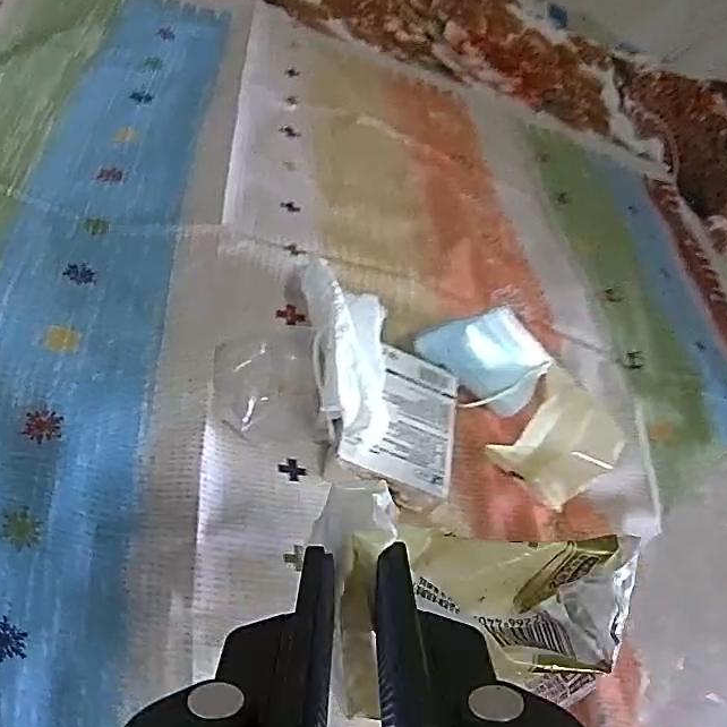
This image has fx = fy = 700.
the blue face mask_width (mm) = 57
the blue face mask depth (mm) = 440
